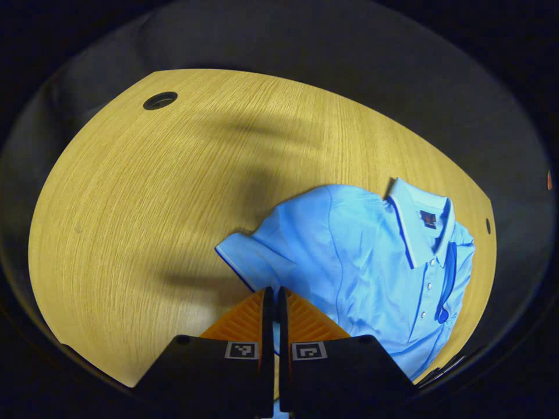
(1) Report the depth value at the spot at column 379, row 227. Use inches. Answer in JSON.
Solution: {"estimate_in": 7.2}
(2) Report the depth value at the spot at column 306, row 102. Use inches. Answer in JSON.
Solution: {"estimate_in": 9.9}
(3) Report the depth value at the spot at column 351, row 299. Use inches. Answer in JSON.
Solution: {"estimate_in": 6.0}
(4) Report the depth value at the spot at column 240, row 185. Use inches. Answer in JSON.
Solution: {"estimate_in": 7.2}
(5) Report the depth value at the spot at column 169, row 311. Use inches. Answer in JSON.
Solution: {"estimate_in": 5.0}
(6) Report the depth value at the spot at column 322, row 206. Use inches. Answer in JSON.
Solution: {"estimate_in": 6.9}
